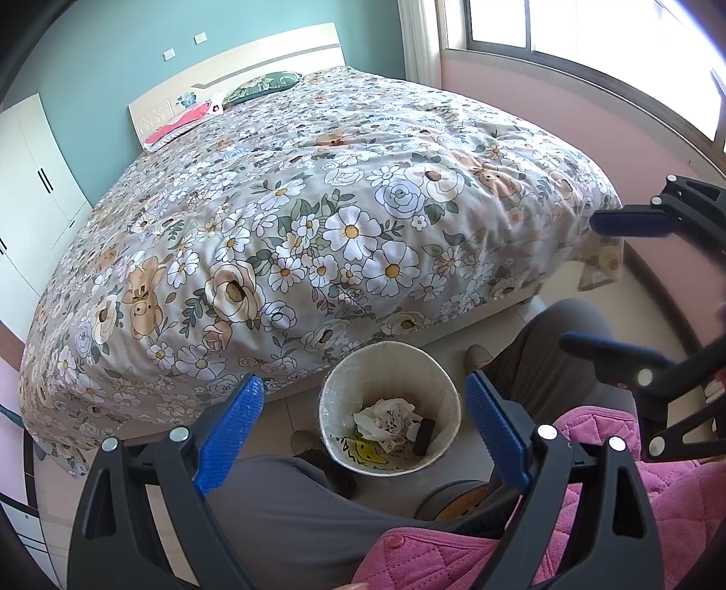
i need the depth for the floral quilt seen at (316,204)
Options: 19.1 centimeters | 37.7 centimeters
37.7 centimeters
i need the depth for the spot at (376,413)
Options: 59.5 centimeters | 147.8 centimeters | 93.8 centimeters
59.5 centimeters
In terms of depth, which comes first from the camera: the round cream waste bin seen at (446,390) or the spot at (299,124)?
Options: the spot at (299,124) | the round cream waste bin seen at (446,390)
the round cream waste bin seen at (446,390)
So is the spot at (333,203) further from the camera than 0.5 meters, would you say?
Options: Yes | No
No
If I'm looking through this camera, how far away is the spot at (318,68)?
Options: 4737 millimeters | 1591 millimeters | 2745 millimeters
1591 millimeters
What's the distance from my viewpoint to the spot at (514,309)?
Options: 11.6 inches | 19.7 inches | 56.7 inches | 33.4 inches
33.4 inches
